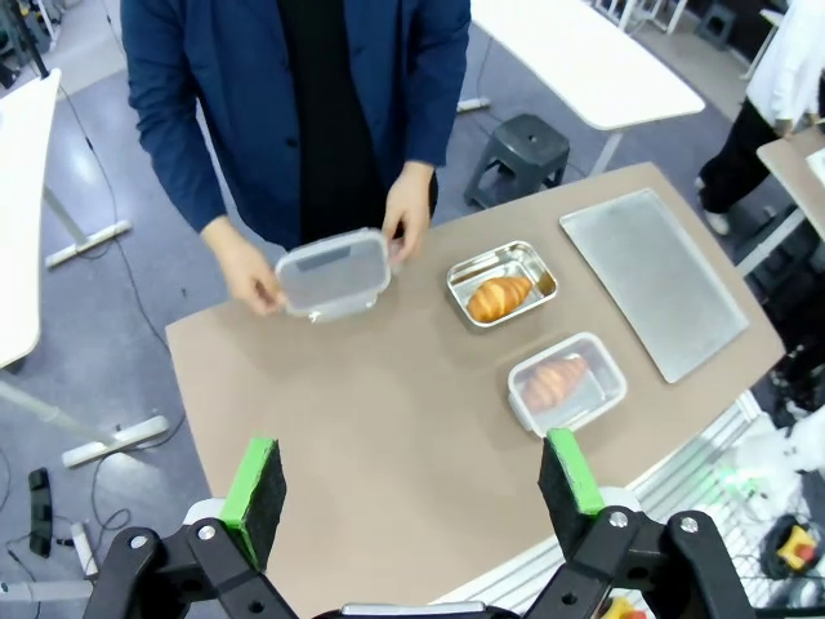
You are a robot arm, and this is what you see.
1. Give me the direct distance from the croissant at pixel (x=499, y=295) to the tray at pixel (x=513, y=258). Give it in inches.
4.6
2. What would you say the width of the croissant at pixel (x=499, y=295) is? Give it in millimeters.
65
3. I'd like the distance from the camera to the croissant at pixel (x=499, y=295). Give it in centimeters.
79.0
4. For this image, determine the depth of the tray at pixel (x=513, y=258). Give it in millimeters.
869
